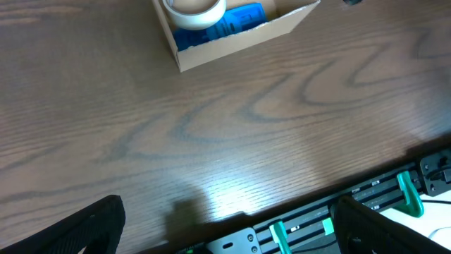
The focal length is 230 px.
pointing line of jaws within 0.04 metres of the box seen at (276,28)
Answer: No.
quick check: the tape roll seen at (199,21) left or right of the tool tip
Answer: Left.
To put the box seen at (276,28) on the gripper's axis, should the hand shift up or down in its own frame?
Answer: Up.
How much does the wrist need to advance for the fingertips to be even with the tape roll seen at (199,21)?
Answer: About 27.2 centimetres.
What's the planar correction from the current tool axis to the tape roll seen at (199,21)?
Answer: Left by 3.7 centimetres and up by 6.5 centimetres.
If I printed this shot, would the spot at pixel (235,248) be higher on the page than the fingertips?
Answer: No.
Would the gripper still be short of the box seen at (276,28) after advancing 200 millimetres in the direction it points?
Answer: Yes.
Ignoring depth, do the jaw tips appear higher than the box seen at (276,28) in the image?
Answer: No.
